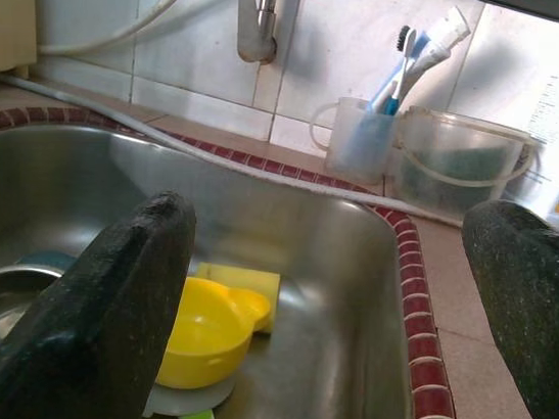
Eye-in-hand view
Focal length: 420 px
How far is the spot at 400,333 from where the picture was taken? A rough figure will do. approx. 0.26 m
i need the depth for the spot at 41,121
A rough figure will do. approx. 0.43 m
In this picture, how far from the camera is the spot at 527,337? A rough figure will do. approx. 0.07 m
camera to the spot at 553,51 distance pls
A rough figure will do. approx. 0.41 m
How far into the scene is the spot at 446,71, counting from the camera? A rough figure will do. approx. 0.44 m
